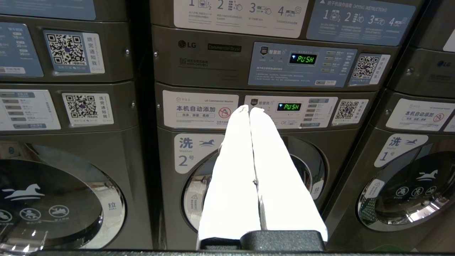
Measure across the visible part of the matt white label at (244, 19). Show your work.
Actual size ≈ 28.5 cm
Edges: (174, 19), (303, 19)
Size in the image = 303 − 174 = 129 px
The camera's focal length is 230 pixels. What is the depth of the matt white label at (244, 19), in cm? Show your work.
Distance = focal length × actual size ÷ size in the image = 230 × 28.5 ÷ 129 = 50.8 cm
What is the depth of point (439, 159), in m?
0.885
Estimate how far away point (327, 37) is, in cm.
55.5
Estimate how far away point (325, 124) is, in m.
0.715
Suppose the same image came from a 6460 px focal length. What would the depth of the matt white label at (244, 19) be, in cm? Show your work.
Distance = focal length × actual size ÷ size in the image = 6460 × 28.5 ÷ 129 = 1427.2 cm
